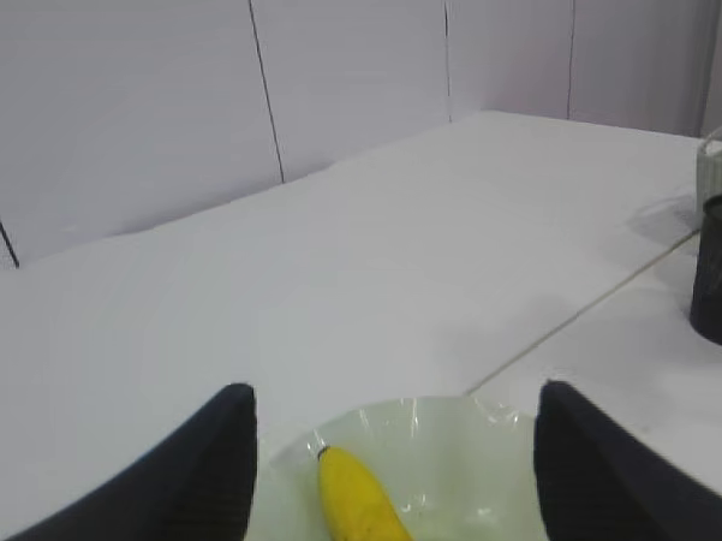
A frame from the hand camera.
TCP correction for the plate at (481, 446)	2.2 inches right / 6.3 inches down
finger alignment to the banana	0.5 inches left / 6.4 inches down
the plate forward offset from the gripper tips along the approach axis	7.9 inches
